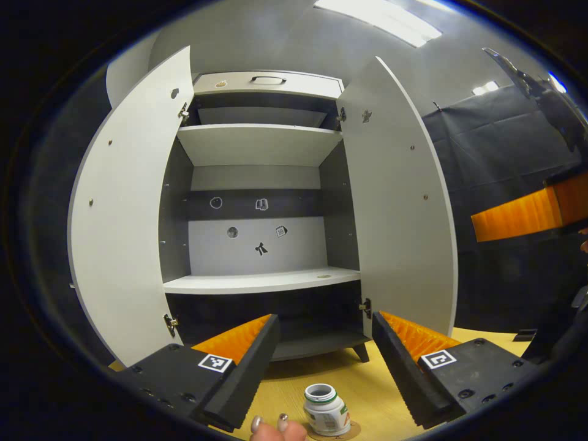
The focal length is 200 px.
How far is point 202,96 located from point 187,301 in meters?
0.739

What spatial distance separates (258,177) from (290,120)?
293 mm

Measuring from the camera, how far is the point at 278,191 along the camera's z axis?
29.64 inches

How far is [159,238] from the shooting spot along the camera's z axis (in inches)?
15.88

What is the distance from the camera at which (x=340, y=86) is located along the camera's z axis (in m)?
0.555

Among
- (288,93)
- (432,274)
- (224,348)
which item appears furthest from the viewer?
(288,93)

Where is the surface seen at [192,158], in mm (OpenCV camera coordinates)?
(-392, -259, 636)

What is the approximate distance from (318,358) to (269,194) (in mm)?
687

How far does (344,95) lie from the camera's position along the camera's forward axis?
487mm

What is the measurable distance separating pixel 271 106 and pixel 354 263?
66.1 centimetres

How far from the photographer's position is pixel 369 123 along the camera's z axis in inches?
15.33

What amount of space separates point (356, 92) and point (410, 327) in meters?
0.595

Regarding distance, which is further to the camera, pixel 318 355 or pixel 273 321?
pixel 318 355

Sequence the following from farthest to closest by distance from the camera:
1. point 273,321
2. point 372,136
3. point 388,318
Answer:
point 372,136 > point 273,321 > point 388,318

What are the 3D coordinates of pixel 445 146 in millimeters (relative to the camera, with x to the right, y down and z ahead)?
(913, -535, 861)

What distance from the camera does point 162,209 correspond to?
1.399ft

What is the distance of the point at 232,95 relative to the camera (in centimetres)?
50.6

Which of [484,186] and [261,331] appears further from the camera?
[484,186]

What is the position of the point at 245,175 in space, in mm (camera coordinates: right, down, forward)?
(-195, -199, 738)

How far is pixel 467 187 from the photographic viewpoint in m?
0.748

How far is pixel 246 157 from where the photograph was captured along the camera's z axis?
686mm

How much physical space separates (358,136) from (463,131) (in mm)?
936

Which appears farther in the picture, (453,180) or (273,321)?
(453,180)
